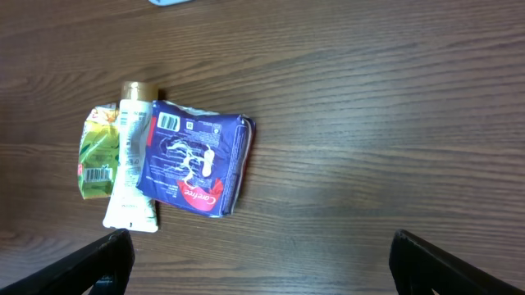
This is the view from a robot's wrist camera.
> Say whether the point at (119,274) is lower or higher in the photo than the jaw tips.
lower
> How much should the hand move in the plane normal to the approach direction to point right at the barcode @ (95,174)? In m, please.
left 0.230 metres / down 0.117 metres
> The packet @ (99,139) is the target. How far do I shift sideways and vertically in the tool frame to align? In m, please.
left 0.223 metres / down 0.072 metres
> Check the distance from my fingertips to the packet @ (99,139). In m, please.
0.352 metres
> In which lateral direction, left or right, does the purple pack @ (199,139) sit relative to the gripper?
left
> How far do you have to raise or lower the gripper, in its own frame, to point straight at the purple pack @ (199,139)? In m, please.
down 0.053 metres
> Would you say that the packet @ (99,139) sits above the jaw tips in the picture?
yes
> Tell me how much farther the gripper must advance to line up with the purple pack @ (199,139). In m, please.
0.219 metres
